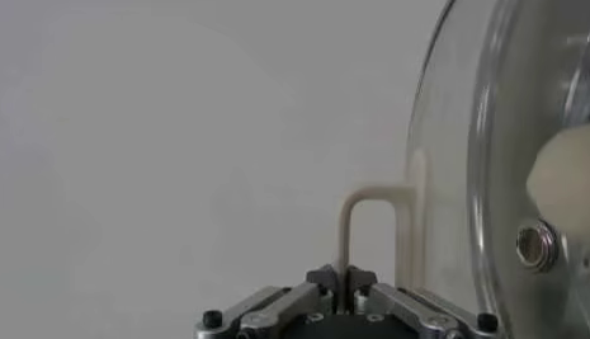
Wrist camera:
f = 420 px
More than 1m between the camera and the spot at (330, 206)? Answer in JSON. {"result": false}
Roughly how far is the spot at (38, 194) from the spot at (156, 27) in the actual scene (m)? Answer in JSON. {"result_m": 0.252}
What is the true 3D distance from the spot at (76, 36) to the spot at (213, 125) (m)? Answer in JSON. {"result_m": 0.200}
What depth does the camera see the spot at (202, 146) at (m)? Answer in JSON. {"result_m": 0.521}
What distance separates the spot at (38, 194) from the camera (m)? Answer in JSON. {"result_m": 0.525}
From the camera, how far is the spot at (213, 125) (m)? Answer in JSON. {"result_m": 0.521}
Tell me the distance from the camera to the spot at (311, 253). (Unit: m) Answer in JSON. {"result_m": 0.514}
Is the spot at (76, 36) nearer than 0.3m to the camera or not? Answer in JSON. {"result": false}
